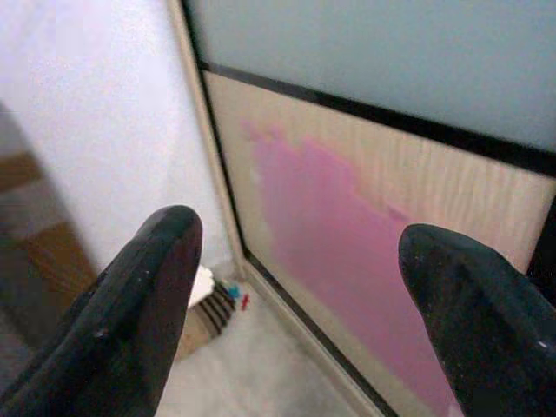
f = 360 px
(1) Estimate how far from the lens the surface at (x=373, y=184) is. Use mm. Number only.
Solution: 445
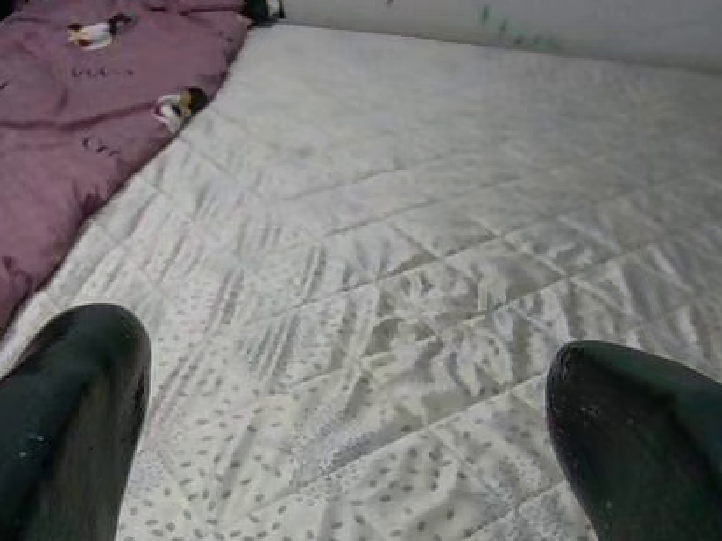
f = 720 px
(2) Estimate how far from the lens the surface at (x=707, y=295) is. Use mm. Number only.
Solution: 793
